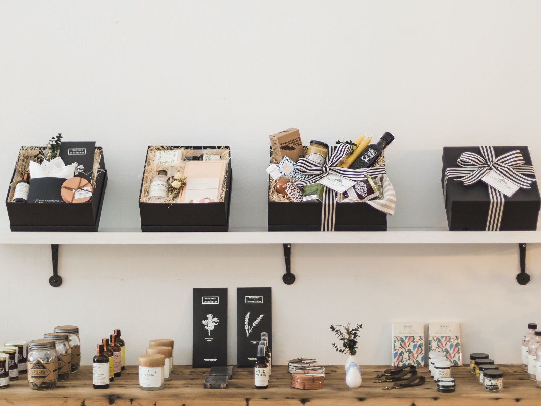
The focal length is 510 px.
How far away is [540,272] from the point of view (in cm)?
201

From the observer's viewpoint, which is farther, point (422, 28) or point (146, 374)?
point (422, 28)

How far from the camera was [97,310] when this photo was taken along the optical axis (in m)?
2.04

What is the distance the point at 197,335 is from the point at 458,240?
1.04 meters

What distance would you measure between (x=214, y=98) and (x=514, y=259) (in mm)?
1364

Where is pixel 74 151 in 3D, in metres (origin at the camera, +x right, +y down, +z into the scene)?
(-0.74, -0.19, 1.92)

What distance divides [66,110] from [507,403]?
1.94 meters

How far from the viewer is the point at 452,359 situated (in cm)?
196

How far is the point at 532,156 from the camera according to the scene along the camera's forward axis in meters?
2.03

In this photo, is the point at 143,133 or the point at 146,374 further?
the point at 143,133

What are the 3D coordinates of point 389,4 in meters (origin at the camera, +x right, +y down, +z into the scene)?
(0.48, -0.80, 2.05)

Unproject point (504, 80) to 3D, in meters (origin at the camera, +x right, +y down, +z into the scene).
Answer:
(0.94, -0.49, 2.04)

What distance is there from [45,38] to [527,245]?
212 centimetres

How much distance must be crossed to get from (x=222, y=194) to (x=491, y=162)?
0.98 metres

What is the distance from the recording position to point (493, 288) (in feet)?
6.60

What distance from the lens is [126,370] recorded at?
1.95m

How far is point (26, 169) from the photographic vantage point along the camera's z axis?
1926 millimetres

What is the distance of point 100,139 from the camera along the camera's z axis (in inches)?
81.6

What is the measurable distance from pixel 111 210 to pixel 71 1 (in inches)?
34.3

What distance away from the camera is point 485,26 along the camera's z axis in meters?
2.04

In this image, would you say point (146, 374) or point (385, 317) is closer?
point (146, 374)
